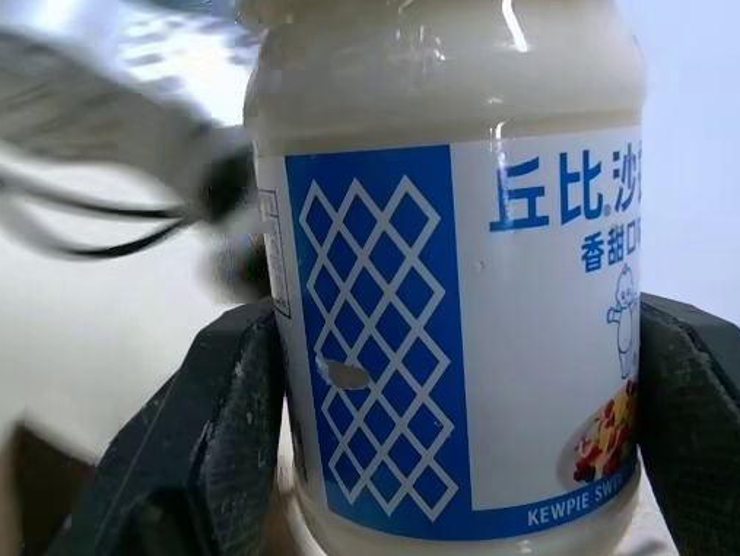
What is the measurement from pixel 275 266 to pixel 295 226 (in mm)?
10

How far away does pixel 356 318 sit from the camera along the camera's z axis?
7.0cm

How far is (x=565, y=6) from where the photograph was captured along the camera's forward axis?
0.063 m

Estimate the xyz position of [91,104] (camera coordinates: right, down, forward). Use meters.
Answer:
(-0.097, -0.061, 0.200)

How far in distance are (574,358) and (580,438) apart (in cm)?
1.1

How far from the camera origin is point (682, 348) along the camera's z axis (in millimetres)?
73

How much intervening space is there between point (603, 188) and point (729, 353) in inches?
1.04

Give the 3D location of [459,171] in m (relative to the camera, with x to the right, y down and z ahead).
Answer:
(0.010, -0.012, 0.062)

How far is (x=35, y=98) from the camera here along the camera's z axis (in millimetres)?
201

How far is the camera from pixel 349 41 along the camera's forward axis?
0.064 m

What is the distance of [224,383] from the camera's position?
0.073 meters

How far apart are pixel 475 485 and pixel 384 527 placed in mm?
15

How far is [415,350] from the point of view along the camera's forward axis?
0.069m

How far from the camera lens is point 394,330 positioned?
69 millimetres

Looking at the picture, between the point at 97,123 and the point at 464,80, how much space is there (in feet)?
0.610

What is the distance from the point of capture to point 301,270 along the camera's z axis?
7.4cm

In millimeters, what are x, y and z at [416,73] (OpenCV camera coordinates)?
(5, -22, 61)

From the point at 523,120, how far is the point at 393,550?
0.190 ft
